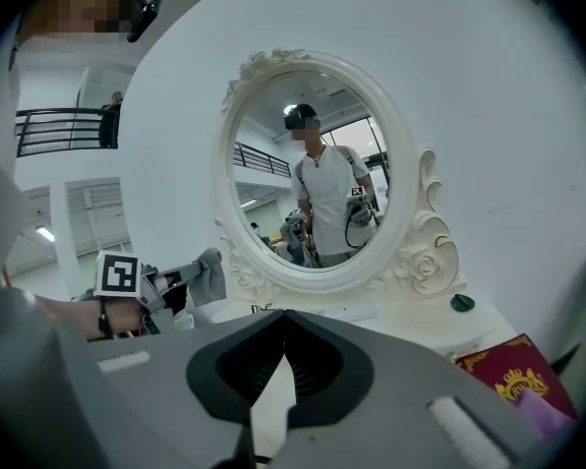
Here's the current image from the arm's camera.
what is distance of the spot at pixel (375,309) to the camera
Looks like 31.5 cm.

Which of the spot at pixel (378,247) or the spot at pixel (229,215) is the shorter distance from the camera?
The spot at pixel (378,247).

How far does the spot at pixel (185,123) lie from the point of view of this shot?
The depth is 47.7 cm.

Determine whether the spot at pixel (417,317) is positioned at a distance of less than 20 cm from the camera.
no

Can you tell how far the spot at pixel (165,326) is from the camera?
Maybe 18.0 cm.

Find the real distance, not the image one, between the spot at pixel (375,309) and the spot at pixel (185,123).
Approximately 91.9 cm.

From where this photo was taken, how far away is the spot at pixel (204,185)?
48.9 cm.

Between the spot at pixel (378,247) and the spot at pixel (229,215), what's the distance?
It comes to 42.5 cm.

